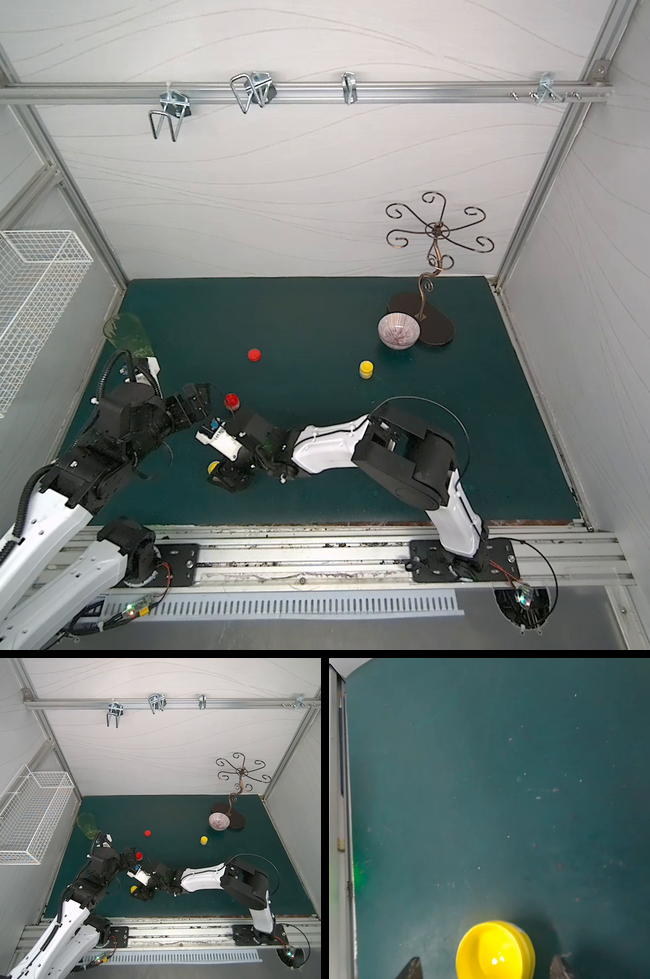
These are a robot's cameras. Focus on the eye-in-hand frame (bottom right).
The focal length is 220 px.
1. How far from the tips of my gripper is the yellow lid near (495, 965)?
0.6 cm
